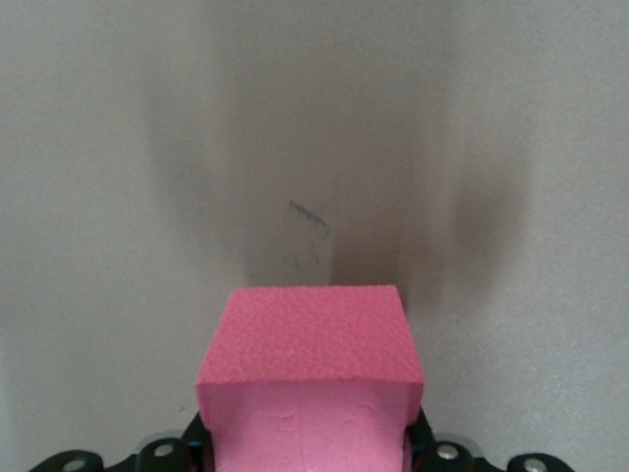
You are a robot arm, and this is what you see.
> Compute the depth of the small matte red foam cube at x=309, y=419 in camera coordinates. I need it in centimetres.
12.1 cm from the camera.
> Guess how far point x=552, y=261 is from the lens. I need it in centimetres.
16.2 cm.
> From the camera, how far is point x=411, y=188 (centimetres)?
Approximately 17.3 cm.
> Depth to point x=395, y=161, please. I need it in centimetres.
Somewhere near 17.2 cm.
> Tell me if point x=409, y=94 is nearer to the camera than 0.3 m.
Yep.
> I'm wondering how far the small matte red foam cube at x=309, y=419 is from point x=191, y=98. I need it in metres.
My estimate is 0.134 m.
